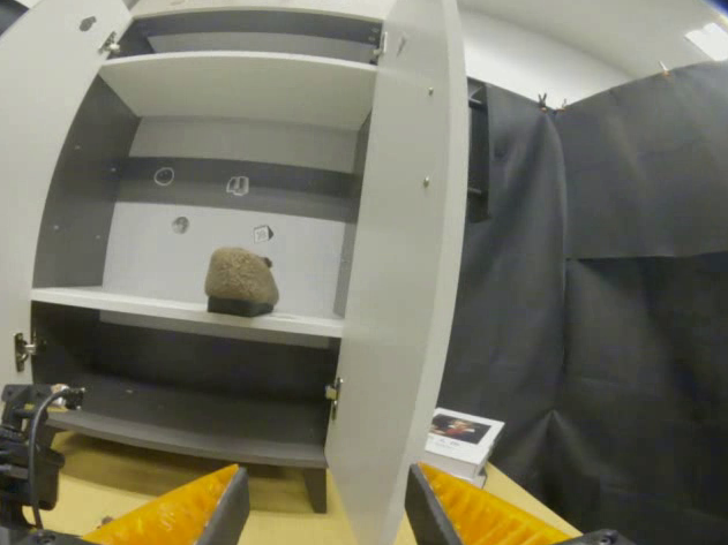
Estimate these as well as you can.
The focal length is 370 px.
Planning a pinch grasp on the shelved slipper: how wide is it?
83 mm
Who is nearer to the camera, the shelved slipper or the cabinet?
the shelved slipper
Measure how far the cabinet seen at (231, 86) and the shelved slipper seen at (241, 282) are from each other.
444 mm
